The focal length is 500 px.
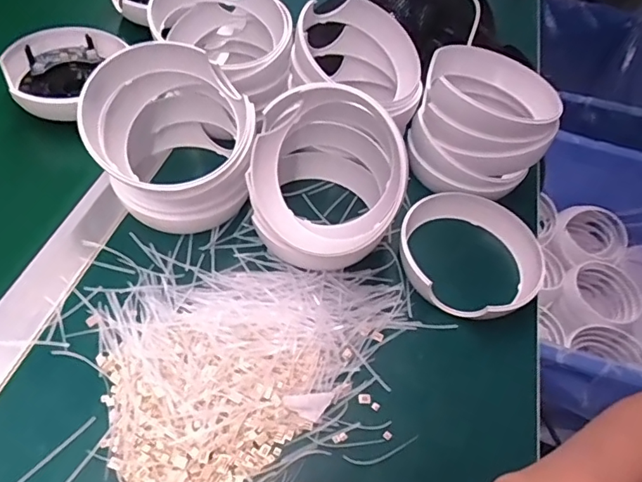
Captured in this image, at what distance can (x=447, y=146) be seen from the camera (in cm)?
43.6

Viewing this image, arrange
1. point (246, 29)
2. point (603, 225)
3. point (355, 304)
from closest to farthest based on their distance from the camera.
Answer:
point (355, 304) < point (246, 29) < point (603, 225)

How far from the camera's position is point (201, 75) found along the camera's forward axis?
39.1 cm

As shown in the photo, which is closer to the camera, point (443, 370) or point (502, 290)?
point (443, 370)

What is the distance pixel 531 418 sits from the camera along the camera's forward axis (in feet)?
1.160

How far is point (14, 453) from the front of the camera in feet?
0.979

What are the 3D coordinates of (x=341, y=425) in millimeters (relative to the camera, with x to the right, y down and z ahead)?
(13, 122, 334)

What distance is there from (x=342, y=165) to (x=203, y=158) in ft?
0.431

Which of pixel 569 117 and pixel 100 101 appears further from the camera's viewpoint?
pixel 569 117

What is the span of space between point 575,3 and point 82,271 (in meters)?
1.293

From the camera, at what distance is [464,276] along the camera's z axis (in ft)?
1.479

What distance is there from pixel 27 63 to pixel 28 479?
1.265ft

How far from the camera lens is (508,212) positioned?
0.443m

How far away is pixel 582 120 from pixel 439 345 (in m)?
0.765

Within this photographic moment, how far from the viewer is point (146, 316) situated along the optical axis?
0.357 metres

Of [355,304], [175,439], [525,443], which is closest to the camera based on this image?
[175,439]

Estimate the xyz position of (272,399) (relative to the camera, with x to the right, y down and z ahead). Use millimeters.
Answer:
(-32, 104, 331)

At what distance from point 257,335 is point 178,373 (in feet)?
0.191

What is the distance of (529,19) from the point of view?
87.2cm

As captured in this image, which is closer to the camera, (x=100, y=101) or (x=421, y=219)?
(x=100, y=101)

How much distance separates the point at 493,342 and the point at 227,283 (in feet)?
0.684

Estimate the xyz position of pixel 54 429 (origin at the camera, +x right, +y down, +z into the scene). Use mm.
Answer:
(-165, 117, 310)

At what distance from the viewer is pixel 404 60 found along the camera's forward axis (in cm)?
47.7
